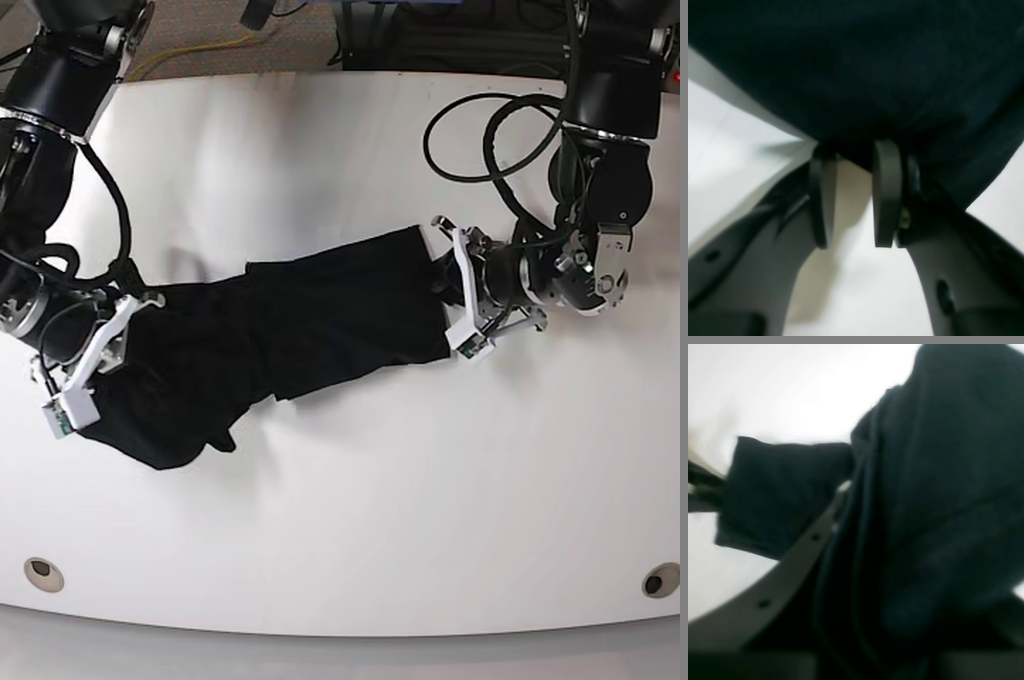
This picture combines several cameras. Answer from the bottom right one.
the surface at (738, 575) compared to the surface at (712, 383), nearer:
the surface at (738, 575)
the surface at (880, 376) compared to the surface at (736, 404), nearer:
the surface at (880, 376)
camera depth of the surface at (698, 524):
15 inches
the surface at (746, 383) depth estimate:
16 inches
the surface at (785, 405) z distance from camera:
14 inches
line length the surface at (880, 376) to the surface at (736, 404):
9 inches
